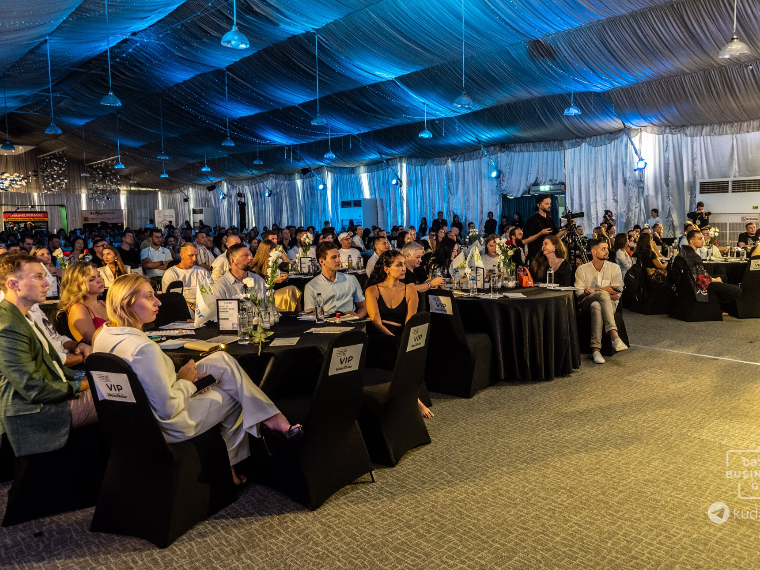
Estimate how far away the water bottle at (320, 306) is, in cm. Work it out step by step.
Edges: (318, 292), (320, 323)
Physical size ≈ 23.6 cm
Apparent size = √((320 - 318)² + (323 - 292)²) = 31 px
Focal length ≈ 600 px
Depth = focal length · physical size / apparent size = 600 · 23.6 / 31 = 456.8 cm
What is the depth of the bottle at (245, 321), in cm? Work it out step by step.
Edges: (245, 299), (244, 344)
Physical size ≈ 29.3 cm
Apparent size = √((245 - 244)² + (344 - 299)²) = 45 px
Depth = focal length · physical size / apparent size = 600 · 29.3 / 45 = 390.7 cm
